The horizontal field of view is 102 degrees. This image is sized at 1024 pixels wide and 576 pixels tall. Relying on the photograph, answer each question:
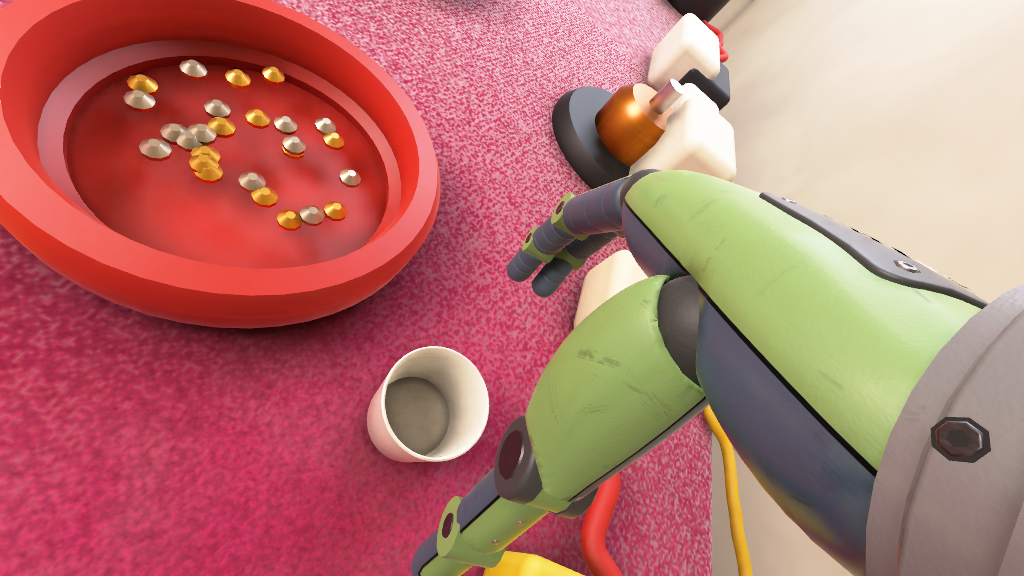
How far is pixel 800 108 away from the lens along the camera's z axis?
1394mm

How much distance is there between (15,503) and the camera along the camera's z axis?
0.20 m

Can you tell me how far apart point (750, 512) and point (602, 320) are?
99.2 centimetres

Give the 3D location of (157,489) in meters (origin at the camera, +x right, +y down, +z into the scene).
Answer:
(-0.189, 0.107, 0.222)

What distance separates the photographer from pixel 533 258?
21.0 cm

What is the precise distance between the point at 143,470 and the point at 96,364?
6.5cm

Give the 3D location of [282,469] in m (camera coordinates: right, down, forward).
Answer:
(-0.139, 0.110, 0.253)

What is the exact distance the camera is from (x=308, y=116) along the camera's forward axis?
0.36 metres

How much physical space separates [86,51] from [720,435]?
62.1 cm

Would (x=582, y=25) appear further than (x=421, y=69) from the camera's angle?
Yes

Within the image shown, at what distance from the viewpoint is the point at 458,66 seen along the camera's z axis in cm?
51.1

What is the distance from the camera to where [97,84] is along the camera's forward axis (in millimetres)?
279

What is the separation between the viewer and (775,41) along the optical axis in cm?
178.1

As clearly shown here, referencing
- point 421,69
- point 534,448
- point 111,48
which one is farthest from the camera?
point 421,69

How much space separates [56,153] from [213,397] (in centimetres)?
17.3

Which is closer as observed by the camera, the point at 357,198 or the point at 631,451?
the point at 631,451

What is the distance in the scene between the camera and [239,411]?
0.25 meters

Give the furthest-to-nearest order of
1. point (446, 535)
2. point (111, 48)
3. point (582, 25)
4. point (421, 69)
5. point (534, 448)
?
point (582, 25), point (421, 69), point (111, 48), point (446, 535), point (534, 448)

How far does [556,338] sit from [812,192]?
113.0 centimetres

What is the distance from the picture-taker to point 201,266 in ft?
0.74

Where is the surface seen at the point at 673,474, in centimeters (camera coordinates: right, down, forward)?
(15.8, 18.3, 40.8)

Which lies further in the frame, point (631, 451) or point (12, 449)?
point (12, 449)

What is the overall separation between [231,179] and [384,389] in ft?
0.66
